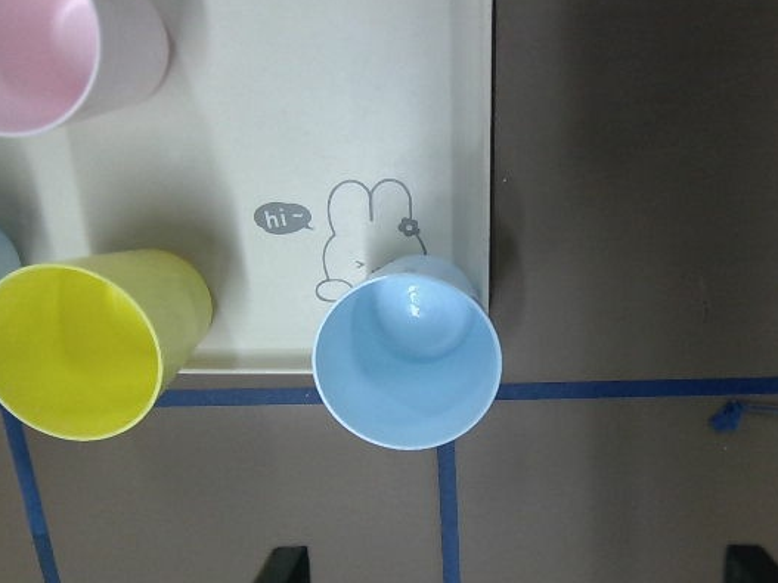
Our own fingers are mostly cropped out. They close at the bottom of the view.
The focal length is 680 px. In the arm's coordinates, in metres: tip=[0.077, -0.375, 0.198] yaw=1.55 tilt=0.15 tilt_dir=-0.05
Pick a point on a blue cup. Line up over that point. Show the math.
Blue cup: at (5, 253)
Going straight down, the gripper lands at: (503, 377)
Error right in the picture ≈ -0.241 m
Error up in the picture ≈ 0.044 m
Picture right, in the arm's axes = (cos(yaw), sin(yaw)) = (cos(1.55), sin(1.55)) = (0.021, 1.000)
Picture up, in the arm's axes = (-sin(yaw), cos(yaw)) = (-1.000, 0.021)
Move = error right · picture right + error up · picture up = -0.241 · (0.021, 1.000) + 0.044 · (-1.000, 0.021) = (-0.049, -0.240) m
Goal = tip + move = (0.077, -0.375) + (-0.049, -0.240) = (0.028, -0.615) m
Length of the move = √((-0.049)² + (-0.240)²) = 0.245 m
Lined up before moving (within 0.02 m)? 0.245 ≥ 0.02, so no
